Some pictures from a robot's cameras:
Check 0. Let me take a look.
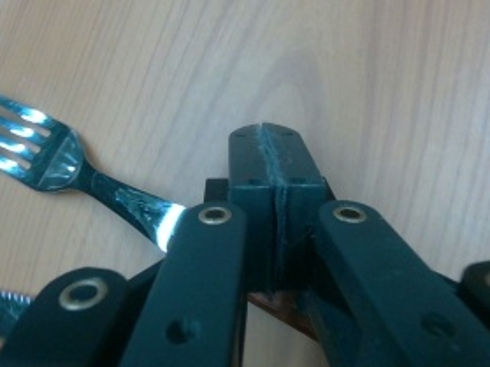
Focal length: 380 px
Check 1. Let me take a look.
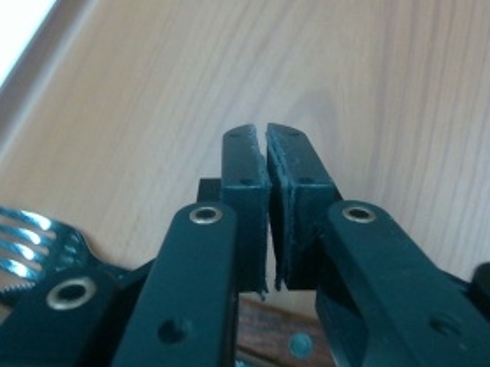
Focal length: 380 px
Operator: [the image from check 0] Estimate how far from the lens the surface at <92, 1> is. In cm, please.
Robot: 14.4 centimeters.
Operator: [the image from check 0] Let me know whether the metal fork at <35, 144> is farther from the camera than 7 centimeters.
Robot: Yes.
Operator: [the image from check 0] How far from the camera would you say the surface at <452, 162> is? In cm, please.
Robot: 10.0 centimeters.
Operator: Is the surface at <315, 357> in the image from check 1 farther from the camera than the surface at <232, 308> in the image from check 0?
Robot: Yes.
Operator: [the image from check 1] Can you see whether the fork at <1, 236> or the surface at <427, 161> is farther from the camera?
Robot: The fork at <1, 236>.
